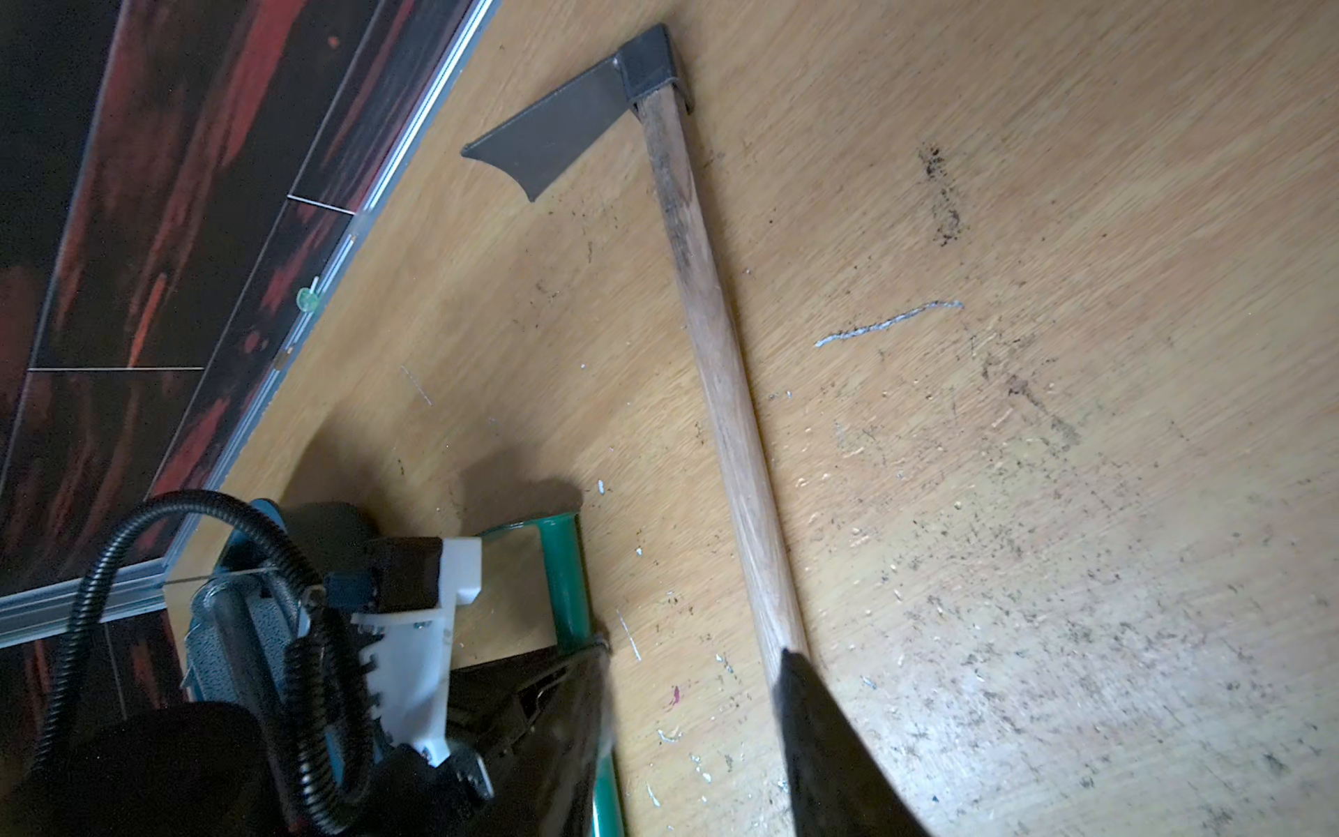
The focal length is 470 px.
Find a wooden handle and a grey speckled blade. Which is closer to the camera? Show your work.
Wooden handle: at (778, 626), depth ≈ 22.7 cm
Grey speckled blade: at (537, 144), depth ≈ 28.1 cm
Depths: 22.7 < 28.1
Closer to the camera: wooden handle
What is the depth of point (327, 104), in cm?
36.8
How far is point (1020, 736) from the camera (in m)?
0.198
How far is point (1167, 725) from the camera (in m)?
0.176
